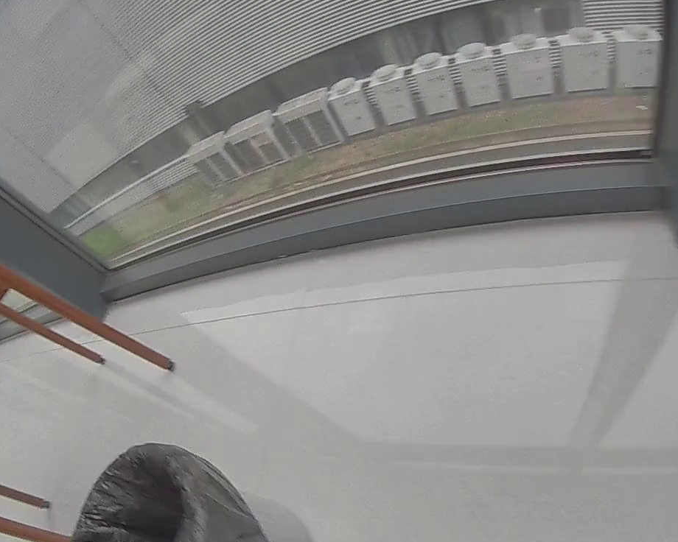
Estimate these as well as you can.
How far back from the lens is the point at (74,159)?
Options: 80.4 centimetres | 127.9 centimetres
80.4 centimetres
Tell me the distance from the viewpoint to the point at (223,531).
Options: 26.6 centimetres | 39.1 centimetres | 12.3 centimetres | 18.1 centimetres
26.6 centimetres
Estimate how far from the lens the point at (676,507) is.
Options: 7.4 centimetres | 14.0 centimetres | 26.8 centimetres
26.8 centimetres
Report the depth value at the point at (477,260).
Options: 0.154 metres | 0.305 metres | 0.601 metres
0.601 metres
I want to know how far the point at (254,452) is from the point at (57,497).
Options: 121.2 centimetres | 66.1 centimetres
66.1 centimetres
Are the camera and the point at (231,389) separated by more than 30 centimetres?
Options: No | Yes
Yes
